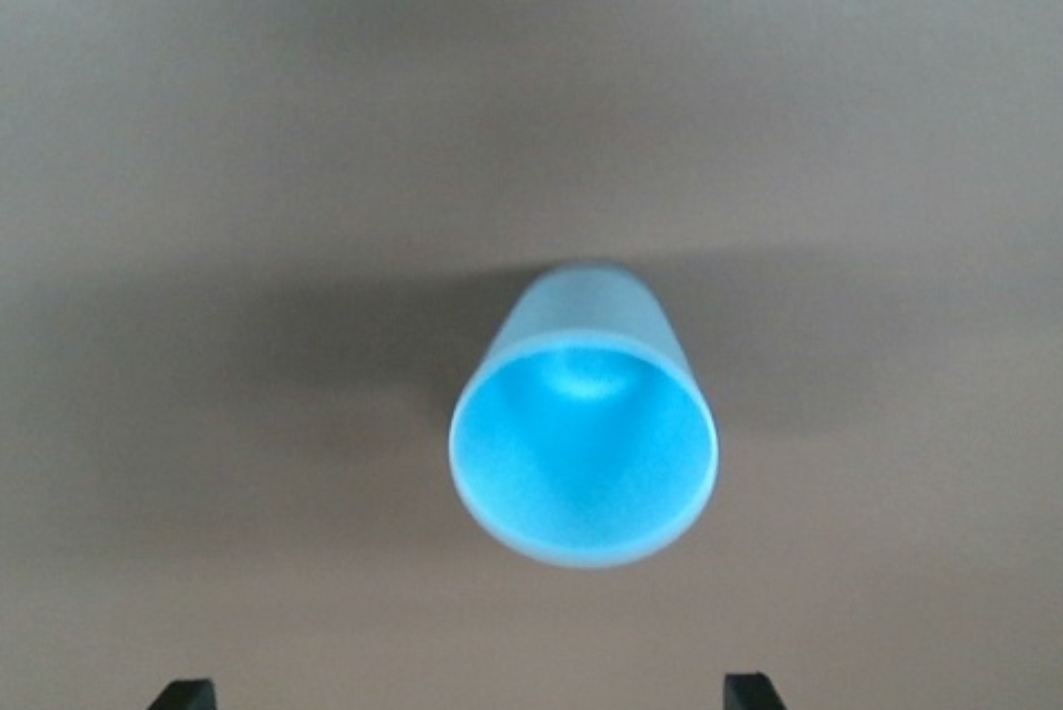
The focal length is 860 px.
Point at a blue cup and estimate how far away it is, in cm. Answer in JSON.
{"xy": [581, 426], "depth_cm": 32.1}
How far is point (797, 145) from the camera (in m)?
0.28
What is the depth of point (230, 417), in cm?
34.8
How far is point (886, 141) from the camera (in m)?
0.28
